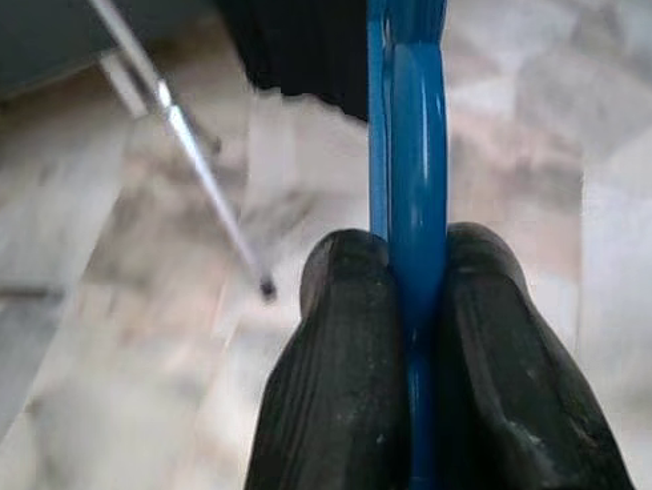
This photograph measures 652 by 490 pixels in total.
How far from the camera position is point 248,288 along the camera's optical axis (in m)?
0.96

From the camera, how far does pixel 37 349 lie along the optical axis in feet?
3.25

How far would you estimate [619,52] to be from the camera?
1117 millimetres

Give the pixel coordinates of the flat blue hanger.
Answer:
(409, 101)

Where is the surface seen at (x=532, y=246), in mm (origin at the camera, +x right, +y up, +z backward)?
(351, -4, -886)

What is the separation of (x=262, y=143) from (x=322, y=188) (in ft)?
0.68

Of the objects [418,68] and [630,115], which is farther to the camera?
[630,115]

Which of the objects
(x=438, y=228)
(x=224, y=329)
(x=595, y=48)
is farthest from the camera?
(x=595, y=48)

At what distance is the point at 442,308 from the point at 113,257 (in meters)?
1.09

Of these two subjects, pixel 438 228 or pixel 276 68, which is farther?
pixel 276 68

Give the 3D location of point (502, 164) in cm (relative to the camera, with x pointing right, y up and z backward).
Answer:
(33.8, 15.4, -99.9)

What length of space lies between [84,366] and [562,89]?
105.8 cm

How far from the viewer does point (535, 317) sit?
0.223 feet

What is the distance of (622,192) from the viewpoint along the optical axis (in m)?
0.91

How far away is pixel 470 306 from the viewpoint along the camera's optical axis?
2.72 inches

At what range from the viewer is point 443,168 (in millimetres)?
81

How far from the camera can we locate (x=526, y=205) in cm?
93.4

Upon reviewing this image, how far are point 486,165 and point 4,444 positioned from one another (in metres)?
0.94
